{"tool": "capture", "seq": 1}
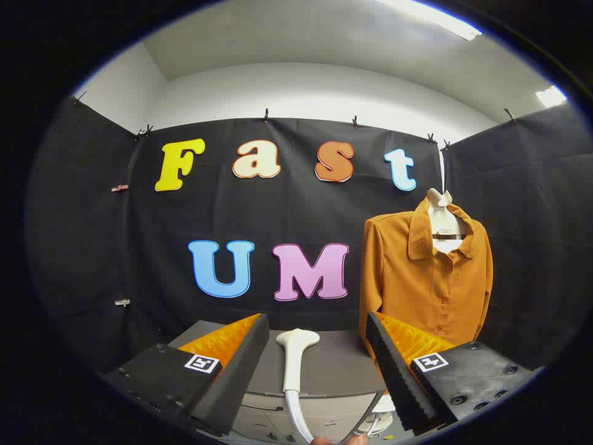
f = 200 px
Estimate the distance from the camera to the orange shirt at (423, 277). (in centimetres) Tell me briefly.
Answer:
38.7 cm.
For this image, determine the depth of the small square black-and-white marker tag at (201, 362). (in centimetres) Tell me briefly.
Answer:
6.0 cm or so.
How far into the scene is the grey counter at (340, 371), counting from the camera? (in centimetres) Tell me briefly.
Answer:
That's 32.5 cm.
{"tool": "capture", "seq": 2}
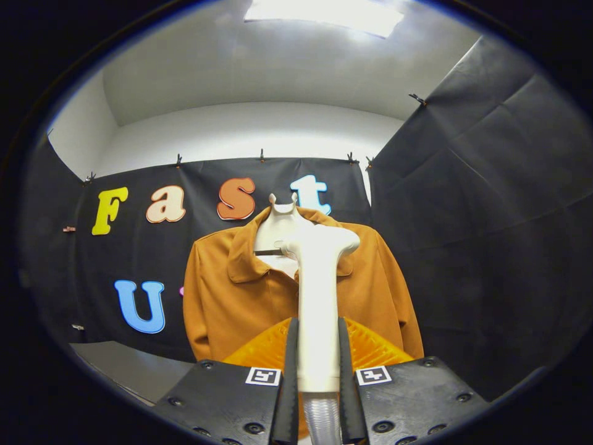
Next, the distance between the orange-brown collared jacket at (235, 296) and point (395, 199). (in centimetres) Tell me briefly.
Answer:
The distance is about 95.2 cm.
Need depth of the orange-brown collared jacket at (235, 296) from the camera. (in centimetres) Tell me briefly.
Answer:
32.1 cm or so.
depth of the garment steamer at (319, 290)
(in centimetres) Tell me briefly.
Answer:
13.5 cm.
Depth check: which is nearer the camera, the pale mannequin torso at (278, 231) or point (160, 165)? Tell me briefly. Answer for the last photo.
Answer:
The pale mannequin torso at (278, 231) is closest.
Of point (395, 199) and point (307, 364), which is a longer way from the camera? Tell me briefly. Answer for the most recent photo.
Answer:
Point (395, 199) is the more distant one.
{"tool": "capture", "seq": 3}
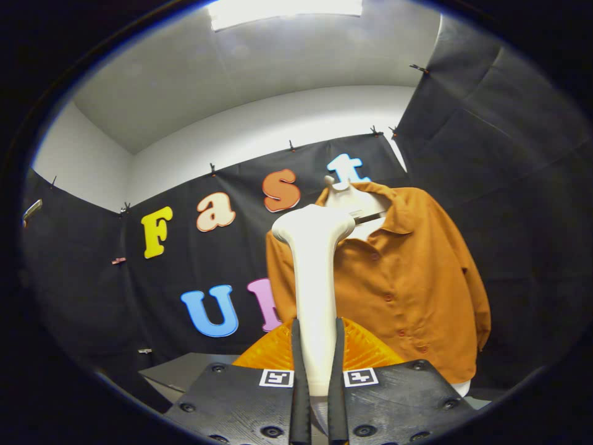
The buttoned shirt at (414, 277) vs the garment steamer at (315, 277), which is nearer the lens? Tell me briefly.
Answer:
The nearer one is the garment steamer.
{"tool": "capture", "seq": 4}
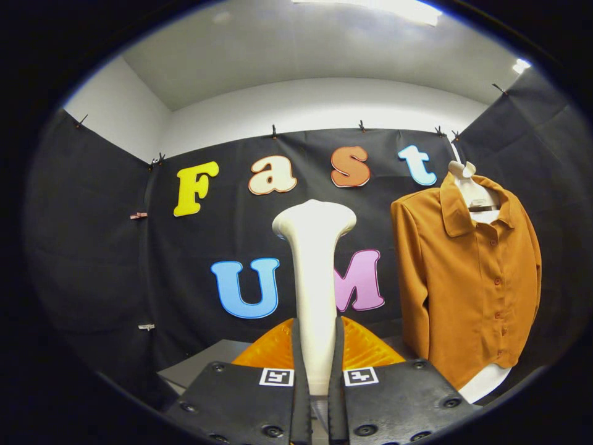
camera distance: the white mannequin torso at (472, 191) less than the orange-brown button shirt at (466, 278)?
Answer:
no
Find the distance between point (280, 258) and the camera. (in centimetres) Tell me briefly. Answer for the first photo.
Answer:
91.3 cm from the camera.
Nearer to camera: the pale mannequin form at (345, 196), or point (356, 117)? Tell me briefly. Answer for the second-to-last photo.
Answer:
The nearer one is the pale mannequin form at (345, 196).
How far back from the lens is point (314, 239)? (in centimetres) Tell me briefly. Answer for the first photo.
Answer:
I'd say 93.8 cm.
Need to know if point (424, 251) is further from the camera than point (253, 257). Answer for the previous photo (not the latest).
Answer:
no
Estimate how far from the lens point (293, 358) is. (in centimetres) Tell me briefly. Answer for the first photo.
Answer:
I'd estimate 35.6 cm.
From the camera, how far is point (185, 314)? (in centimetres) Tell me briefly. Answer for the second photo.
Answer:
It's 30.4 cm away.
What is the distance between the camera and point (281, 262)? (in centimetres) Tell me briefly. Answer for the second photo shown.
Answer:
Maybe 35.0 cm.
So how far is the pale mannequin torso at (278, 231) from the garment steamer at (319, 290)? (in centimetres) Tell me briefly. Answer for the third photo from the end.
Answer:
My estimate is 27.4 cm.
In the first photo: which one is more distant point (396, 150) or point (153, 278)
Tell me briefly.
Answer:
Point (396, 150), by depth.
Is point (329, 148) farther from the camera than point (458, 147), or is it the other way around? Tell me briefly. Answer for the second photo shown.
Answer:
I think point (329, 148).
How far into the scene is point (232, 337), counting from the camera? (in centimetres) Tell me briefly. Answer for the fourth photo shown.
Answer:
Roughly 77.4 cm from the viewpoint.
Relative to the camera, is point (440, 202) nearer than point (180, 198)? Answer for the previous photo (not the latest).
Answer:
yes
